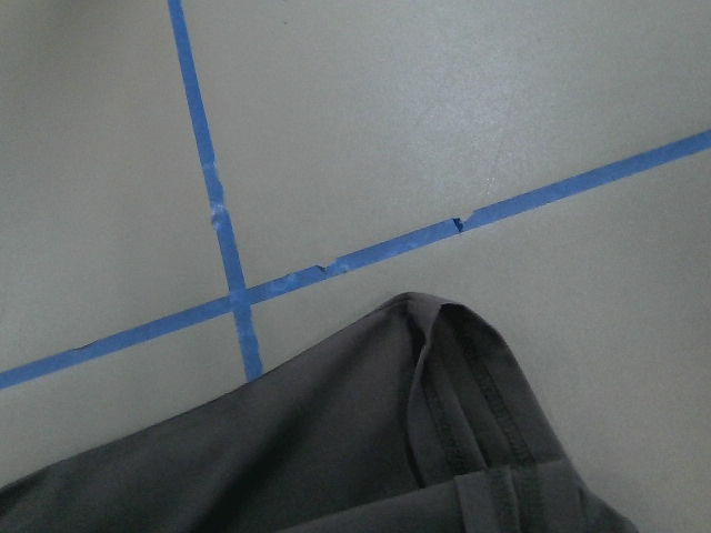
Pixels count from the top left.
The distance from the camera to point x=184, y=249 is 12.0 inches.
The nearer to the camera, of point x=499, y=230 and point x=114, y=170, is point x=499, y=230.
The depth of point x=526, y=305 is 10.1 inches.
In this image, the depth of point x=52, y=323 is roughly 11.9 inches.
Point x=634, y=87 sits 11.4 inches from the camera.
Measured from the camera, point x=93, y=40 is 15.1 inches away.
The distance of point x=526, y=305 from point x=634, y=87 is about 5.7 inches.
